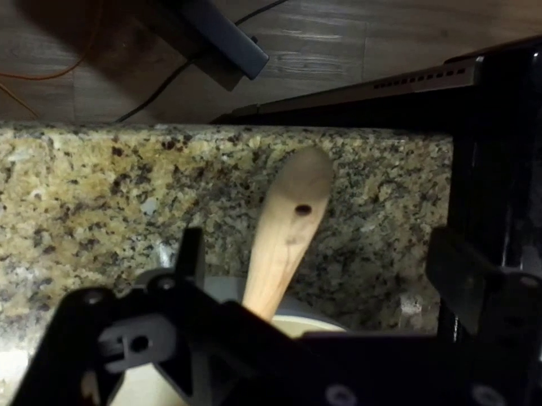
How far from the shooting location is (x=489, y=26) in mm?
1421

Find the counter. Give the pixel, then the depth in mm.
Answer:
(18, 209), 269 mm

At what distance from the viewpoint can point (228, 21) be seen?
3.446ft

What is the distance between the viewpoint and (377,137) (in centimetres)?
35.5

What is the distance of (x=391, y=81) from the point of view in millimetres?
469

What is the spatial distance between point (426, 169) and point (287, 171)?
26.7 cm

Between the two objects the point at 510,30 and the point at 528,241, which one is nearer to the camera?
the point at 528,241

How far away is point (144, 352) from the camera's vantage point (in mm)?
113

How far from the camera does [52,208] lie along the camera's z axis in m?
0.28

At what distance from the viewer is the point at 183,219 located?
12.15 inches

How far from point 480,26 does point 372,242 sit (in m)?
1.35

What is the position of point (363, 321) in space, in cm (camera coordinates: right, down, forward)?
(8.2, 10.6, 37.8)

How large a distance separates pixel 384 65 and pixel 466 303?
1.30 metres

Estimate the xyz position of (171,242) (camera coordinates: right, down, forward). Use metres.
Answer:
(-0.075, 0.030, 0.308)

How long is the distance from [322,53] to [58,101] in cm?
74.8

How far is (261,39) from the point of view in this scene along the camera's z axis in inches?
46.16

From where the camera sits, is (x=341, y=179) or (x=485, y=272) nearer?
(x=485, y=272)

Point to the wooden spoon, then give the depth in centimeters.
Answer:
(285, 236), 15.5 centimeters

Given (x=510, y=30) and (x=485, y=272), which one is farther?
(x=510, y=30)
